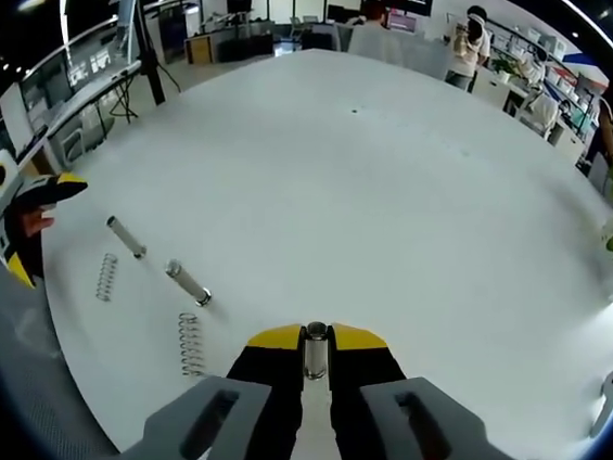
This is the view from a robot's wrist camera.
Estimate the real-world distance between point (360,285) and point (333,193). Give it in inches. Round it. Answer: 4
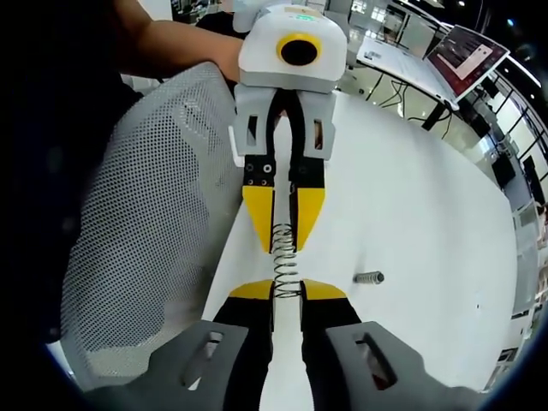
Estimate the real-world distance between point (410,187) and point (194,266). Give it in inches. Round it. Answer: 15
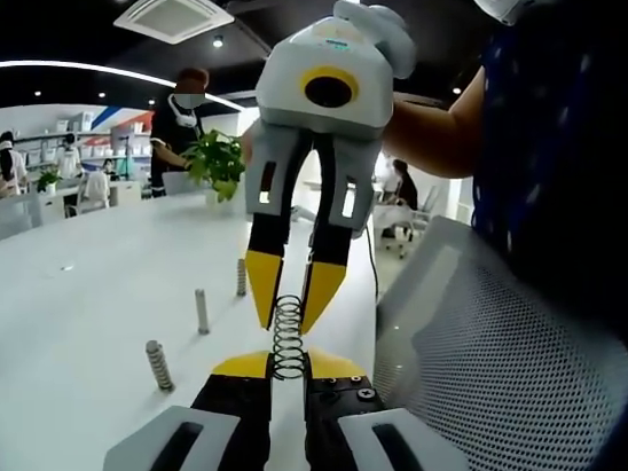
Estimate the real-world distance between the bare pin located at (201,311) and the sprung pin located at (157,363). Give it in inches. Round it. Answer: 4
